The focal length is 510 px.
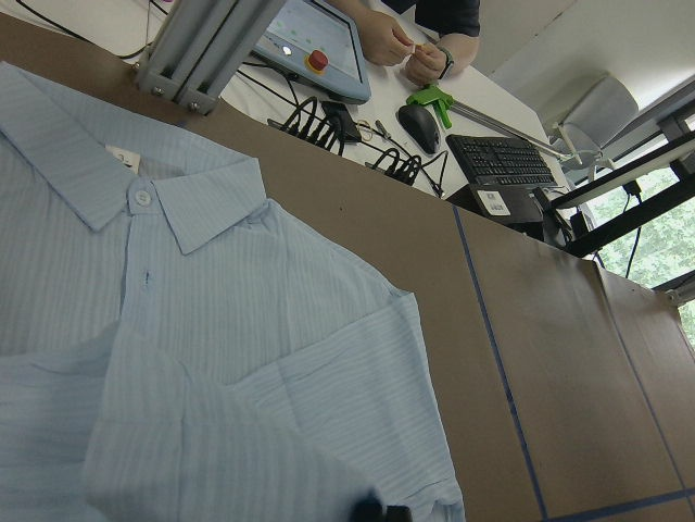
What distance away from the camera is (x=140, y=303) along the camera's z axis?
1.110 feet

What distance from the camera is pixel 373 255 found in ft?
1.742

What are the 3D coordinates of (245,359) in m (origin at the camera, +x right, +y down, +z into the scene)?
(-0.075, 0.070, 0.373)

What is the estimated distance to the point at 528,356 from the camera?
0.638m

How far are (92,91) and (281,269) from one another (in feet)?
0.667

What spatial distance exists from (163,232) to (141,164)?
6.1 cm

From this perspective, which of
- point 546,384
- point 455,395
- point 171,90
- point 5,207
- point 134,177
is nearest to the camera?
point 5,207

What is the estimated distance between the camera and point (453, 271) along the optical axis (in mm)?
618

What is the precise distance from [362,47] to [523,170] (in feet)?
1.653

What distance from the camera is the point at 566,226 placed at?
1.083 meters

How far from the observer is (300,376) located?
395 mm

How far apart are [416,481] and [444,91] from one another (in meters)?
0.940

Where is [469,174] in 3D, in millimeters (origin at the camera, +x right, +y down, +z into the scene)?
(243, -179, 1012)

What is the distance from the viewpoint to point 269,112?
2.302 ft

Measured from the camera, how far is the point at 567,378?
677mm

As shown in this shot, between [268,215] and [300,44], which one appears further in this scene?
[300,44]

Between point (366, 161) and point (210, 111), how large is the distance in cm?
37.1

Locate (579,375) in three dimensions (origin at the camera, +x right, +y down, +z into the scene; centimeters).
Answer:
(32.2, 15.5, 70.3)

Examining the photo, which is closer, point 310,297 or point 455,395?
point 310,297

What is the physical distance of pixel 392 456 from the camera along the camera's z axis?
0.415m

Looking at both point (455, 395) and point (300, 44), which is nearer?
point (455, 395)

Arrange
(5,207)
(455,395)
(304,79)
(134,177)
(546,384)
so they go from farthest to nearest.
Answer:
(304,79) > (546,384) > (455,395) > (134,177) > (5,207)

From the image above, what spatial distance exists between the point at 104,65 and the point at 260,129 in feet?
0.481
